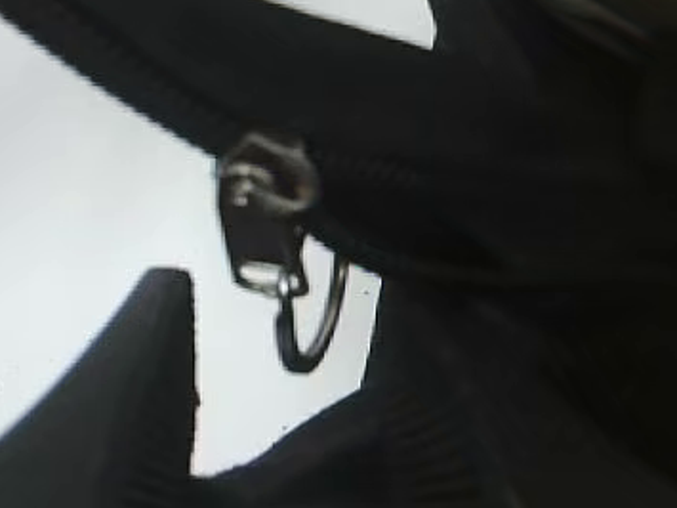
**Question:** Out of the spot at pixel (x=42, y=79) and the spot at pixel (x=374, y=421), which one is the farther away?
**Answer:** spot at pixel (x=42, y=79)

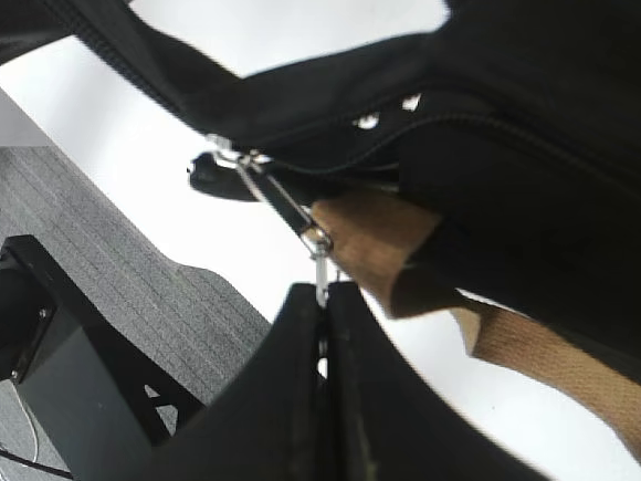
**Question:** Out of the spot at pixel (x=448, y=434) and the spot at pixel (x=150, y=310), which one is the farther away?
**Answer:** spot at pixel (x=150, y=310)

